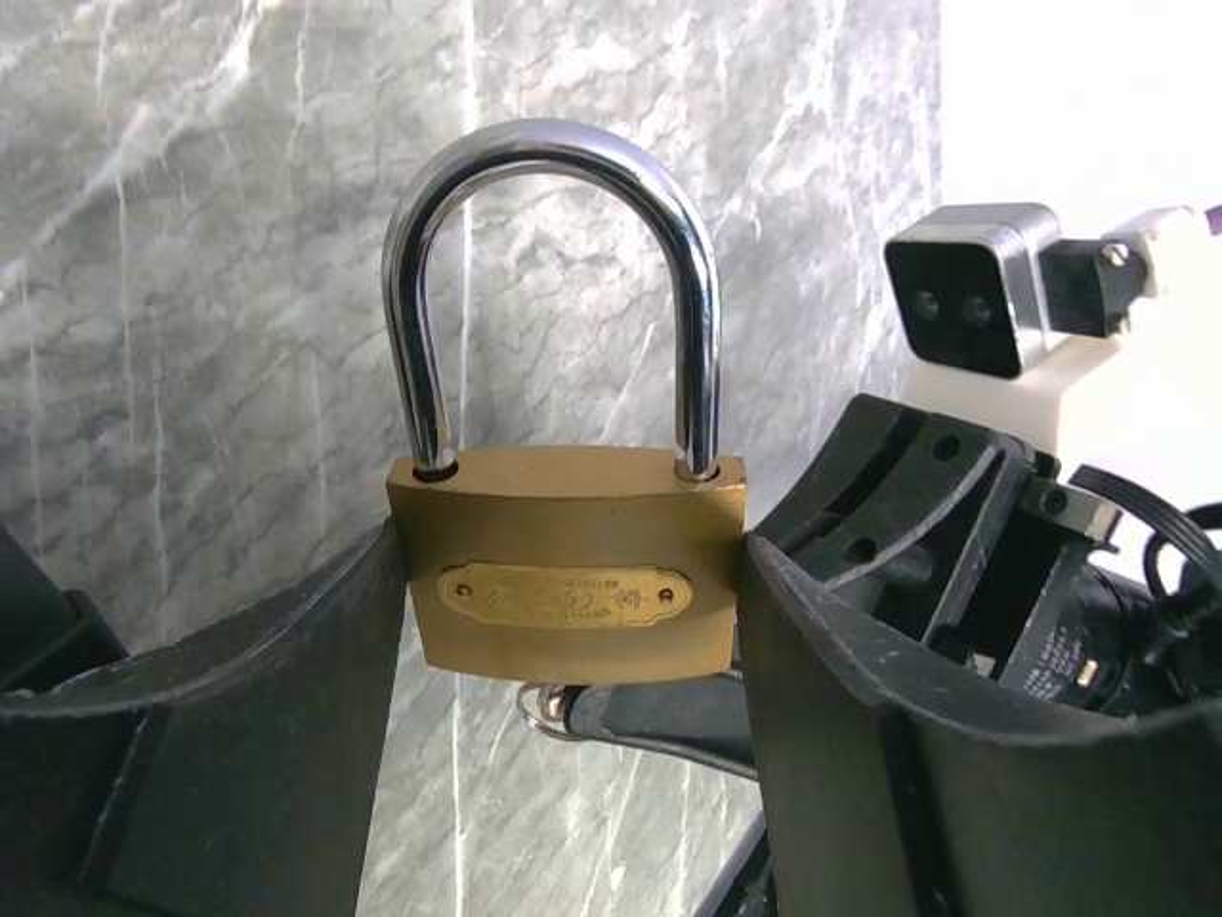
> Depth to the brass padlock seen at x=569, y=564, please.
around 0.136 m
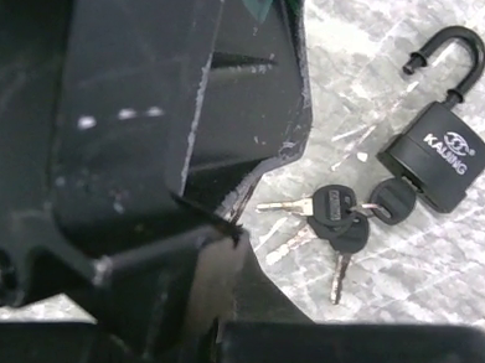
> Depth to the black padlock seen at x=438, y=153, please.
around 0.299 m
